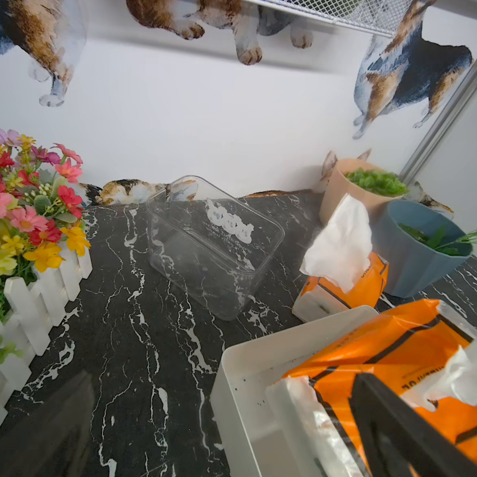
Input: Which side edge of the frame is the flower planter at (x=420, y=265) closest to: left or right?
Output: right
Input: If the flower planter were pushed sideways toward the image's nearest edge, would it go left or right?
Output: right
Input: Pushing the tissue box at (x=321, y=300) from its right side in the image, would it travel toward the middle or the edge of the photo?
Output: the middle
